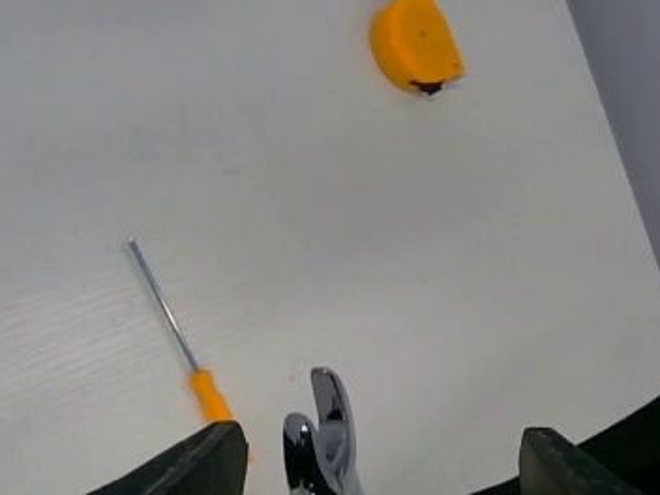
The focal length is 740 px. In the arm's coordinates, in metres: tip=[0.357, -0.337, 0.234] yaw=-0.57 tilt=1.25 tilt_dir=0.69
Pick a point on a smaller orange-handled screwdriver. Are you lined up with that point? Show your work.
Smaller orange-handled screwdriver: pixel (214, 405)
Where the gripper would land if lowered vertically: (338, 445)
Offset right in the picture ~ 0.065 m, ignoring height (the point only appears left of the landing spot because of the viewpoint)
Offset up in the picture ~ 0.040 m
Picture right, in the arm's axes = (cos(yaw), sin(yaw)) = (cos(-0.57), sin(-0.57)) = (0.842, -0.540)
Picture up, in the arm's axes = (-sin(yaw), cos(yaw)) = (0.540, 0.842)
Move = offset right * picture right + offset up * picture up = 0.065 * (0.842, -0.540) + 0.040 * (0.540, 0.842) = (0.076, -0.001) m
Target = tip + move = (0.357, -0.337) + (0.076, -0.001) = (0.433, -0.338) m
Length of the move = sqrt(0.076**2 + (-0.001)**2) = 0.076 m
Lined up (within 0.02 m)? 0.076 >= 0.02, so no
